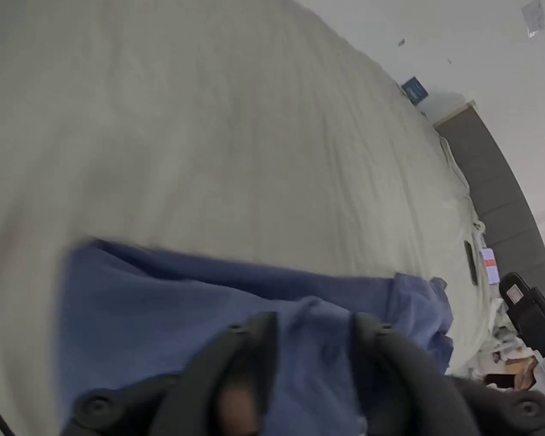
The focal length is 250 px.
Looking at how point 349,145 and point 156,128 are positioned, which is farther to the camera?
point 349,145

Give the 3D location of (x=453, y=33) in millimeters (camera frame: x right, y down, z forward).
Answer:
(813, -892, 708)

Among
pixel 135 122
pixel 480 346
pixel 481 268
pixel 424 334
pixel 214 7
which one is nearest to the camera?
pixel 135 122

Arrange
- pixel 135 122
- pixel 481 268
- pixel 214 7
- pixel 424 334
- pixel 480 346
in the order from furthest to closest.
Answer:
pixel 481 268
pixel 480 346
pixel 214 7
pixel 424 334
pixel 135 122

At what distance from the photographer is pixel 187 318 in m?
0.144

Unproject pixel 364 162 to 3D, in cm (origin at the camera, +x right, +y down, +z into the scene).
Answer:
(15.3, -9.3, 38.2)

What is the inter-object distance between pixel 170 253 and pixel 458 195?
1053 mm

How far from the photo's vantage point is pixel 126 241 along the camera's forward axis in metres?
0.144

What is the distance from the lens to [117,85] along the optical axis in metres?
0.167

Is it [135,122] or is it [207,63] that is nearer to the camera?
[135,122]

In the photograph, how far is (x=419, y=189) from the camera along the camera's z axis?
523 millimetres

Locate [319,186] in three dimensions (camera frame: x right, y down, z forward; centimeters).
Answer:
(5.5, -3.7, 28.4)

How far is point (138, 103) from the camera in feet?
0.579

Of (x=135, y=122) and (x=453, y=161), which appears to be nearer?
(x=135, y=122)

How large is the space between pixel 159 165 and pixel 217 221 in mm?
63

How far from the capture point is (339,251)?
263 millimetres

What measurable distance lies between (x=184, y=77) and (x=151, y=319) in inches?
8.53

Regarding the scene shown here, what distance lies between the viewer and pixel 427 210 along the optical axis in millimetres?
511

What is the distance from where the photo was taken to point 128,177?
6.17 inches

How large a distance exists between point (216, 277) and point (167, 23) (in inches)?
11.50

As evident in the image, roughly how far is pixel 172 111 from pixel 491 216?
1.253 meters

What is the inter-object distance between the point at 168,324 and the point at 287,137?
23.0 cm

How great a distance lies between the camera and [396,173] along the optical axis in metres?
0.462
